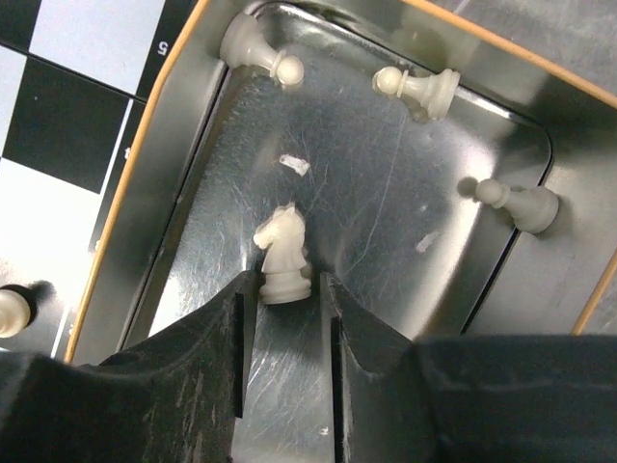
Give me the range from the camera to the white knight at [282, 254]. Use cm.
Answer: 14.3 cm, roughly.
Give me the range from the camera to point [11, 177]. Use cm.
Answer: 12.9 cm, roughly.
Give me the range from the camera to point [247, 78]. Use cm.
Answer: 13.8 cm, roughly.
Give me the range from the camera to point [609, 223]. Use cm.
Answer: 11.1 cm, roughly.
